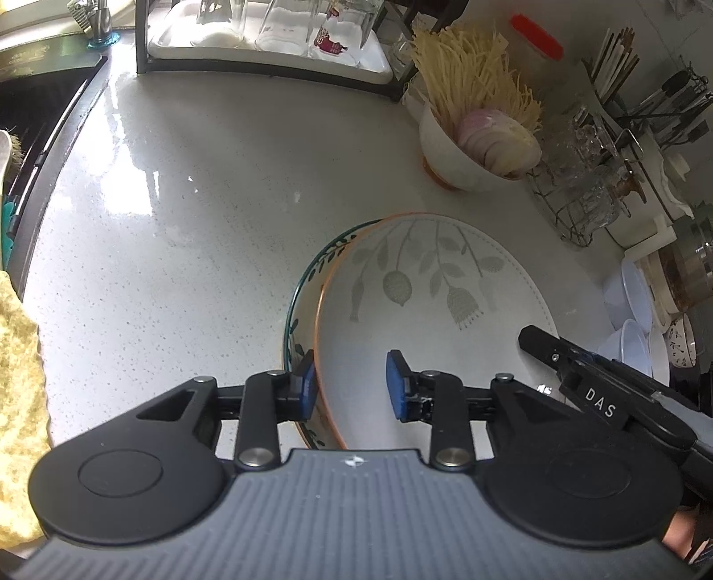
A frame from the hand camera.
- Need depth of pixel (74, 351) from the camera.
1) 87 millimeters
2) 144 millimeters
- 2) 144 millimeters
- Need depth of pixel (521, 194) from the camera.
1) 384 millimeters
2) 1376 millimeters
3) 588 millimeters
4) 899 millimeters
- 1) 384 millimeters
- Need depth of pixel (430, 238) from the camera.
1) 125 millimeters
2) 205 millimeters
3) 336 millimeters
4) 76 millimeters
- 2) 205 millimeters
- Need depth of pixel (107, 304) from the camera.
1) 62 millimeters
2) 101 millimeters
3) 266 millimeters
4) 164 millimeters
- 4) 164 millimeters
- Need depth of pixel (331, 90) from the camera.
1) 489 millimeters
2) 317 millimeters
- 2) 317 millimeters
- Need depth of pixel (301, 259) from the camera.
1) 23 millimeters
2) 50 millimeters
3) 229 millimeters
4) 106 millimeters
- 3) 229 millimeters
